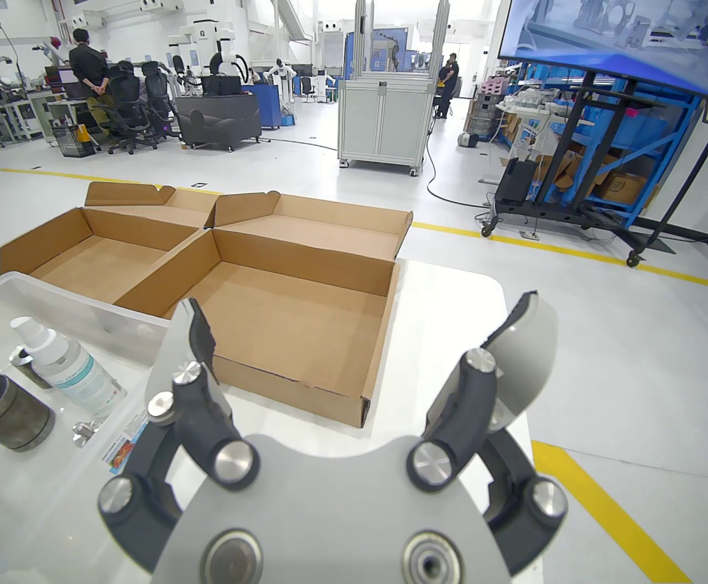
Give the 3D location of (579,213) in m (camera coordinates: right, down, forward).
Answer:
(1.498, -0.443, 1.606)

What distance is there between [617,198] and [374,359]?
2332 millimetres

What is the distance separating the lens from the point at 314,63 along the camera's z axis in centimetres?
457.1

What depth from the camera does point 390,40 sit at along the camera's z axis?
7.823 ft

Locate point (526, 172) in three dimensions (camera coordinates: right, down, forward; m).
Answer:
(1.094, -0.674, 1.551)

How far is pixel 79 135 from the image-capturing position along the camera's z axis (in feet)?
10.119

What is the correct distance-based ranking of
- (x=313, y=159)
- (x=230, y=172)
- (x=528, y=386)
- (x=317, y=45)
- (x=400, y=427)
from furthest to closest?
(x=317, y=45)
(x=313, y=159)
(x=230, y=172)
(x=400, y=427)
(x=528, y=386)

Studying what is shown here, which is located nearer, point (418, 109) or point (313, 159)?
point (418, 109)

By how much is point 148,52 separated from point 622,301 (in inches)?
280.34

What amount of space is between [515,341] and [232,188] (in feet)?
8.575

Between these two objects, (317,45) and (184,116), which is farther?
(317,45)

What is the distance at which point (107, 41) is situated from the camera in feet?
14.203

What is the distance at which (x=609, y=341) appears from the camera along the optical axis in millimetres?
1007

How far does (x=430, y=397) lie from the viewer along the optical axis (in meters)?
0.301

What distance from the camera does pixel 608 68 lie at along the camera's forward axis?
103.7 centimetres

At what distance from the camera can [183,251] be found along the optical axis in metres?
0.395

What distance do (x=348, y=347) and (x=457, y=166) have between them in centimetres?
302.9

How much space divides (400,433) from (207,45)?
4.256 m

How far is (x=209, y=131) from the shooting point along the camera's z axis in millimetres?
3162

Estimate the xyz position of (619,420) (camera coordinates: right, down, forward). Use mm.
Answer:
(875, 441, 764)

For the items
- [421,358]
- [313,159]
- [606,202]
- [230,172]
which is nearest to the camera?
[421,358]

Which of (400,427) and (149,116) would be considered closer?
(400,427)

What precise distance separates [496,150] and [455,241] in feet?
8.641
